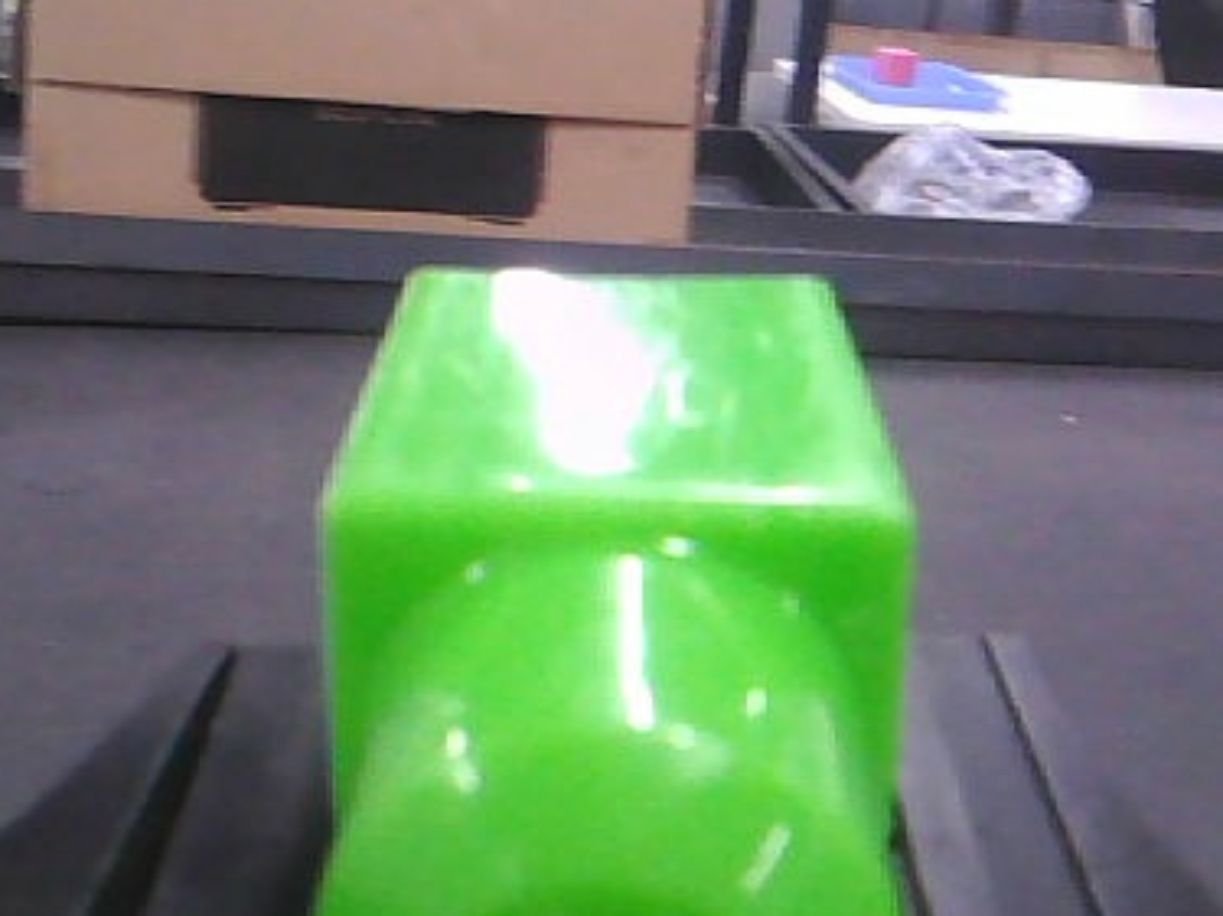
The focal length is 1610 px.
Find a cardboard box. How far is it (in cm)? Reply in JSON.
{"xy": [259, 63], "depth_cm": 106.7}
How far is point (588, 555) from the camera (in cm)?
9.2
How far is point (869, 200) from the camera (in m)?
1.878
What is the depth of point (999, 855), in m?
0.091
